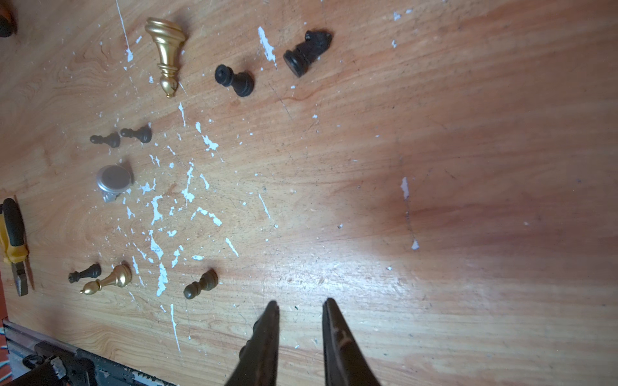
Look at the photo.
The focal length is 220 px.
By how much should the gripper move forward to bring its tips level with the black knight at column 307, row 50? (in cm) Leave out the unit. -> 10.3
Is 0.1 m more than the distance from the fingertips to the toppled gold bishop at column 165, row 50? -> No.
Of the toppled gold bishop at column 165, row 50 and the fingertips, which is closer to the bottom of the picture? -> The fingertips.
